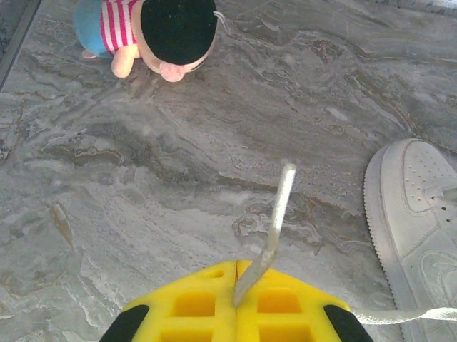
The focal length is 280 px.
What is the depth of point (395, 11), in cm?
50.2
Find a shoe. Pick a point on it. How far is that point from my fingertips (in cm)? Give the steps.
Where the fingertips would meet: at (235, 276), depth ≈ 9.3 cm
Shoe: at (410, 189), depth ≈ 30.8 cm
Ahead = object depth - fingertip depth = 30.8 - 9.3 = 21.5 cm
Right of the fingertips ≈ 19.6 cm
Down from the fingertips ≈ -1.5 cm
Total distance = √(ahead² + right² + down²) = √(21.5² + 19.6² + (-1.5)²) = 29.1 cm
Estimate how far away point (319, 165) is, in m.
0.361
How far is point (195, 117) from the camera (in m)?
0.363
